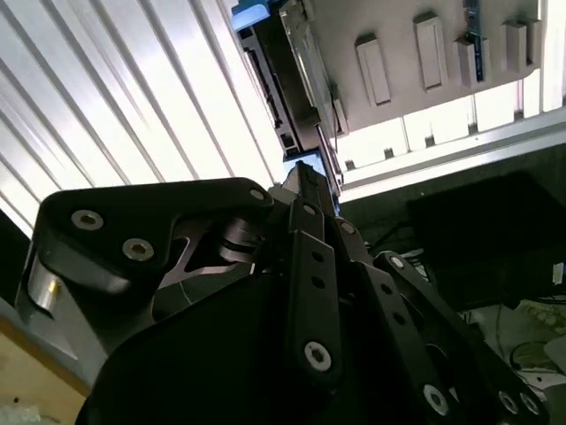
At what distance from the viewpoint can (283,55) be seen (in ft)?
0.522

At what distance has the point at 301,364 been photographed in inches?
2.41

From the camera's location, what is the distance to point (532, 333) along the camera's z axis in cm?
141.4

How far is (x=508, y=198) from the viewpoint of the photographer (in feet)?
3.712

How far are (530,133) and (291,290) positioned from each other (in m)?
0.349

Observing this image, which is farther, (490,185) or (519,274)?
(490,185)

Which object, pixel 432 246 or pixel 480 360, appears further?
pixel 432 246

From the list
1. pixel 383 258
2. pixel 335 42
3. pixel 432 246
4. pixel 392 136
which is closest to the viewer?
pixel 383 258

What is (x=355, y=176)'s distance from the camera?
366 millimetres

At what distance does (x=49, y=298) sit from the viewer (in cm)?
7.7

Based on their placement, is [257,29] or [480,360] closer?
[480,360]

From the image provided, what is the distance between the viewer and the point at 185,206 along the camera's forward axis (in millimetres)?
93

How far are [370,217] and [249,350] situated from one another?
52.51 inches

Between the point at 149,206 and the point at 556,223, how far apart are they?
1200 millimetres

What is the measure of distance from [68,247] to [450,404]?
80 mm

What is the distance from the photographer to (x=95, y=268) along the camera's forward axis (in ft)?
0.226

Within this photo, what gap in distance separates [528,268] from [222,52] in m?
1.058

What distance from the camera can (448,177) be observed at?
1.232 m

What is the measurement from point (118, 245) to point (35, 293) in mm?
26

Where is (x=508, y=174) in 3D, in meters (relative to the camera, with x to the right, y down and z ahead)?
(0.789, -0.124, 1.205)

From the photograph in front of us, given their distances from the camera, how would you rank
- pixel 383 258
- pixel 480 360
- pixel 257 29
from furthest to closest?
pixel 257 29, pixel 383 258, pixel 480 360

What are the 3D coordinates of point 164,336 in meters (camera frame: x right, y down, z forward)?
(-0.021, 0.023, 0.063)

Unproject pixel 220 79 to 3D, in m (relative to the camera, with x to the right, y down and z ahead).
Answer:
(-0.056, -0.120, 0.318)
